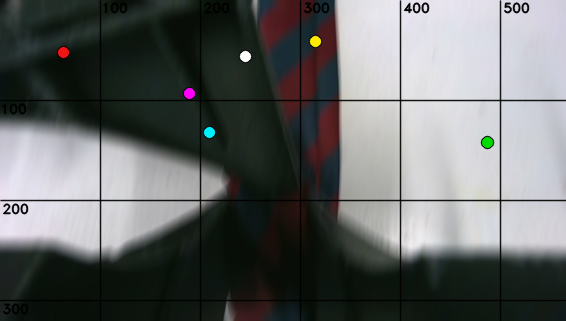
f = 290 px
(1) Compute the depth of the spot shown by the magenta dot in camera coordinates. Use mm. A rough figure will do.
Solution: That's 86 millimeters.
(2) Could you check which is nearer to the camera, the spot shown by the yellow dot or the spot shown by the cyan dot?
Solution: That would be the spot shown by the cyan dot.
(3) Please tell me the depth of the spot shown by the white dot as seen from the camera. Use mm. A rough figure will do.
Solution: About 83 millimeters from the camera.
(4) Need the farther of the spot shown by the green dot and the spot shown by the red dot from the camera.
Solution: My answer is the spot shown by the green dot.
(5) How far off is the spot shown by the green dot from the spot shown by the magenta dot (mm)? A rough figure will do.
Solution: The distance is about 161 millimeters.
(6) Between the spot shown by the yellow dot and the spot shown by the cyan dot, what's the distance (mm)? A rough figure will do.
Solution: They're about 113 millimeters apart.
